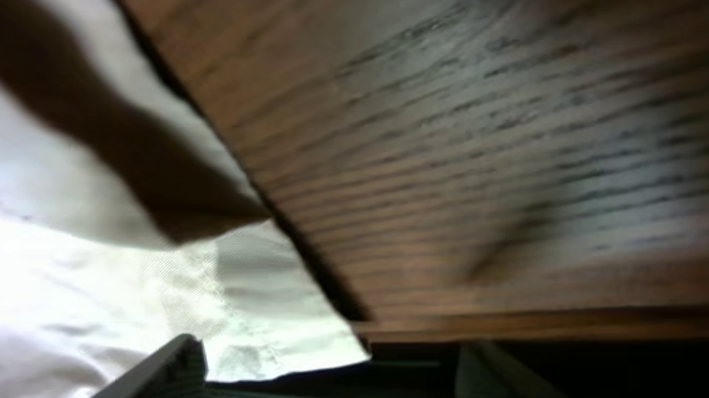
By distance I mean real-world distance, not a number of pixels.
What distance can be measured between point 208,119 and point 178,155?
0.013 m

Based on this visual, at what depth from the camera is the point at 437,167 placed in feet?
0.226

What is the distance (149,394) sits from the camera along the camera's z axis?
0.067 m

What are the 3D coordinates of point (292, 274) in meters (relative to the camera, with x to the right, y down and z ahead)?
(-0.015, 0.017, 0.103)

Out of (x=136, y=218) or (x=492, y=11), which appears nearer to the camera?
(x=492, y=11)

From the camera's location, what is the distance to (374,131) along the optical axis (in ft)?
0.213

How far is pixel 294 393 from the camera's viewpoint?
15.9 centimetres

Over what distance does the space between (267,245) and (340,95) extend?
4.6 cm

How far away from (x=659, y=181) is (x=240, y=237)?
74mm

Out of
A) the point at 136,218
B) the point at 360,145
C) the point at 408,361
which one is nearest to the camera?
the point at 360,145

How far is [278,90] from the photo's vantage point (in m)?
0.061

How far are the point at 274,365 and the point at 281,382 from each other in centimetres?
3.7

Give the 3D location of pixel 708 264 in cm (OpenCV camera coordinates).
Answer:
(5.9, 1.1, 7.7)

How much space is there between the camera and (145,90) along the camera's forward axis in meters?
0.066

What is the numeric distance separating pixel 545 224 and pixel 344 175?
0.035m

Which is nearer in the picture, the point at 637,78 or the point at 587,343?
the point at 637,78

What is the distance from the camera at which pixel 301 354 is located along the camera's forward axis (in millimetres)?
122

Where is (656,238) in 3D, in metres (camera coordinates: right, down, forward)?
(0.048, 0.006, 0.074)

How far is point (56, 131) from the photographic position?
2.98 inches

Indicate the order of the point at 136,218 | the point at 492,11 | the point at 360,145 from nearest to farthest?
the point at 492,11, the point at 360,145, the point at 136,218

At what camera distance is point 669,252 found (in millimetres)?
76

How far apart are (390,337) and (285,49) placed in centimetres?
10.9

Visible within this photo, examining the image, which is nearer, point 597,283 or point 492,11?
point 492,11
